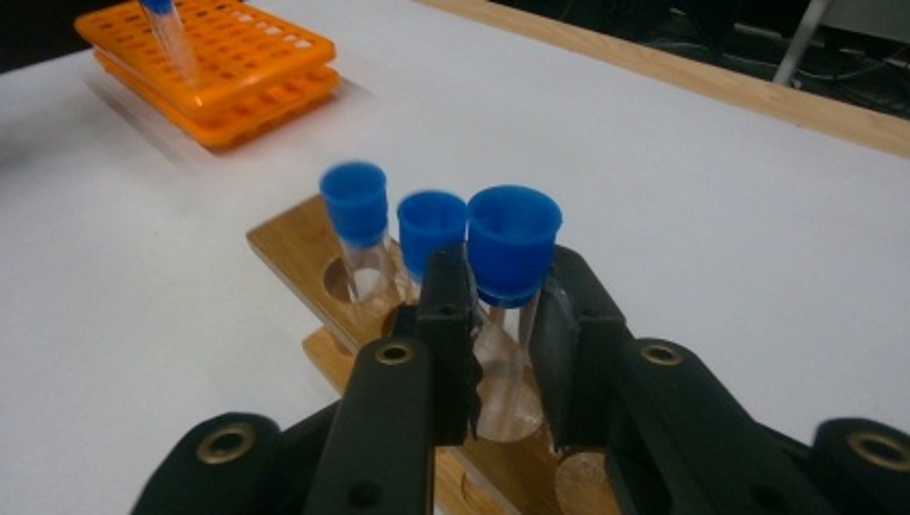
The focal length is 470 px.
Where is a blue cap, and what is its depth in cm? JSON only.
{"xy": [353, 185], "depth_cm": 11.6}
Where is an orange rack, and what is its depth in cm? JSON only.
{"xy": [267, 78], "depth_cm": 33.5}
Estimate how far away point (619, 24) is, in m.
1.70
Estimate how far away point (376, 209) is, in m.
0.12
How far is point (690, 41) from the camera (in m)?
1.84
